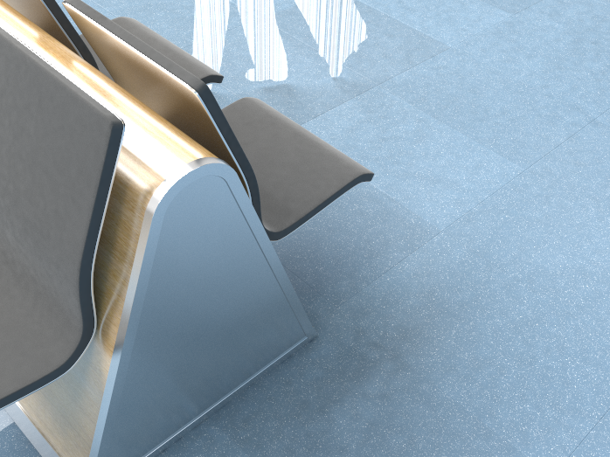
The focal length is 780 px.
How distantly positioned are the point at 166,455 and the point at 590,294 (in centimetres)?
132

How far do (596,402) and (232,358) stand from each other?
97 centimetres

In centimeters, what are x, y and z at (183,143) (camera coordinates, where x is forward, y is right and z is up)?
(153, -24, 17)

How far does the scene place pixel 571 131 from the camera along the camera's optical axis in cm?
297

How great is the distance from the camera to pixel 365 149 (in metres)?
2.83

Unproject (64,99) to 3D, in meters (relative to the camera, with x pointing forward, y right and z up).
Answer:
(1.47, -0.45, 0.24)

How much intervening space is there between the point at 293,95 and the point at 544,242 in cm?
117

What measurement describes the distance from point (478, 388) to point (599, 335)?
43 centimetres

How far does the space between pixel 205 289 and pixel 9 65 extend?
609 mm

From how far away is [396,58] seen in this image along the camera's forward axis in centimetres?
333

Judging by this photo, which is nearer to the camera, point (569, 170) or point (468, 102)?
point (569, 170)

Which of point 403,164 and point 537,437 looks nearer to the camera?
point 537,437

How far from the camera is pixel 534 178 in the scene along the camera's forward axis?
274cm

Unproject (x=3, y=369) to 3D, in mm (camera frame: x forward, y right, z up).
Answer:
(1615, -604, -282)

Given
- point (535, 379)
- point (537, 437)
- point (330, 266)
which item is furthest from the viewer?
point (330, 266)

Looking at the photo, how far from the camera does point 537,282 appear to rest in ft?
7.75

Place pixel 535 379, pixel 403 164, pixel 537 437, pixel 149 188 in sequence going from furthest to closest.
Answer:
pixel 403 164, pixel 535 379, pixel 537 437, pixel 149 188

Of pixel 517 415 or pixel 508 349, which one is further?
pixel 508 349

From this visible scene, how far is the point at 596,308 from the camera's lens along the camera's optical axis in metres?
2.29

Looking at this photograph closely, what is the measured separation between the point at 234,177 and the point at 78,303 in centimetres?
40

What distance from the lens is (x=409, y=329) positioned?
2215 millimetres

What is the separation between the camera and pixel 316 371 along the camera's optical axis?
2.10m

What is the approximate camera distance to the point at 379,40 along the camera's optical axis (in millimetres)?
3437
